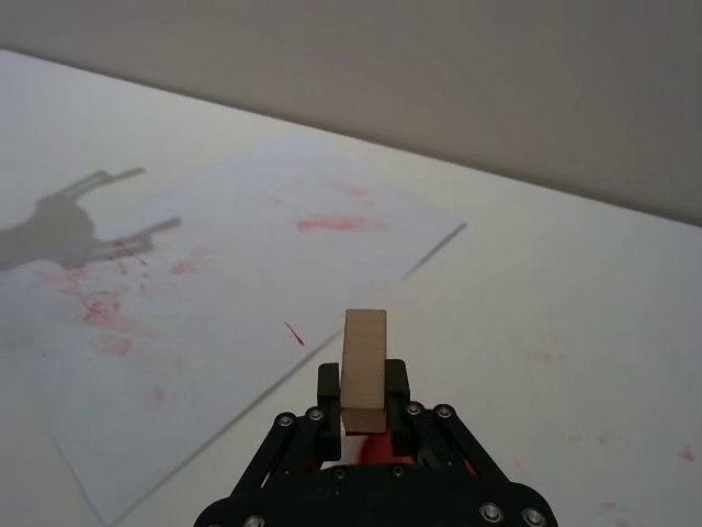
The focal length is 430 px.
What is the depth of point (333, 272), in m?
0.313
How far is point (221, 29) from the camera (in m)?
0.419
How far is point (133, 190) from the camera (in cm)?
37.0
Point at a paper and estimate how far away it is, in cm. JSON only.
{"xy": [155, 345], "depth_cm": 26.4}
